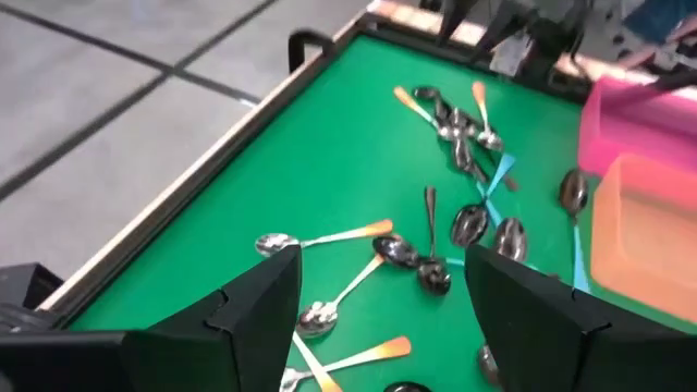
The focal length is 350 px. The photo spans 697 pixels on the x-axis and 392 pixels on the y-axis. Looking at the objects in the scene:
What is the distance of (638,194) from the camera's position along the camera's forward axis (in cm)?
49.3

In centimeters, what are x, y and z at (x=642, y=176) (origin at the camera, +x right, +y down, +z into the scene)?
(39.2, -3.1, 47.2)

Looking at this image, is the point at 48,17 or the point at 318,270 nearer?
the point at 318,270

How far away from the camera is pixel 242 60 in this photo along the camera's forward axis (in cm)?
205.3

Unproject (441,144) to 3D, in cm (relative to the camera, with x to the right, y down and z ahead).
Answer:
(13.9, -8.6, 54.9)

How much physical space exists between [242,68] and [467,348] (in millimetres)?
2022

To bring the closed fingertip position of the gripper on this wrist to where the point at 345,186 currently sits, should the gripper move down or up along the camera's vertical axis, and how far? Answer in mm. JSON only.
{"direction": "up", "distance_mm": 37}

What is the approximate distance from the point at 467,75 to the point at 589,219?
34.1cm

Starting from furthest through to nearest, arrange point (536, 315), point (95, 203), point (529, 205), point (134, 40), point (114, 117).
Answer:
point (134, 40) → point (114, 117) → point (95, 203) → point (529, 205) → point (536, 315)

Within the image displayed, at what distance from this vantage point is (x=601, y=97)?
601 mm

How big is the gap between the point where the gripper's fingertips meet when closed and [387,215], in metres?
0.354

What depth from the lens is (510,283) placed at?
81 mm

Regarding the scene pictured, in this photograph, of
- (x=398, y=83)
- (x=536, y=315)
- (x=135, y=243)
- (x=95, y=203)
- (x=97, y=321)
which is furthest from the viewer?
(x=95, y=203)

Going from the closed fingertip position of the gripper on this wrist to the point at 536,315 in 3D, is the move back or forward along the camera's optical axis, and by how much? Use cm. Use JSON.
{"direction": "back", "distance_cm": 3.8}

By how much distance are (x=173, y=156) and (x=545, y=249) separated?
1.573m

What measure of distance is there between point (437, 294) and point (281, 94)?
395 mm

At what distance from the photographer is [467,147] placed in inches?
20.95

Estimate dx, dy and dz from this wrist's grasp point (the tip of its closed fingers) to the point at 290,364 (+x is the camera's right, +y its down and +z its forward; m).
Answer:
(-0.071, 0.143, 0.235)

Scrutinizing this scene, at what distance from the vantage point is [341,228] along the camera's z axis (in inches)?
17.51

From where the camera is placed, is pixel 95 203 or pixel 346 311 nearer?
pixel 346 311

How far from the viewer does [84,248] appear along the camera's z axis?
1.298 meters

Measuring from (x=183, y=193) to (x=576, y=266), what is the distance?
500 millimetres

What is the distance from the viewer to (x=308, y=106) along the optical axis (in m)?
0.583

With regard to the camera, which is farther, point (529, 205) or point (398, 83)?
point (398, 83)

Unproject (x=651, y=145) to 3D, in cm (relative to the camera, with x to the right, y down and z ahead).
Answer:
(49.5, -8.9, 57.6)

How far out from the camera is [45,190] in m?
1.438

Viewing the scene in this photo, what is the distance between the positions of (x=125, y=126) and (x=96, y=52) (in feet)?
2.367
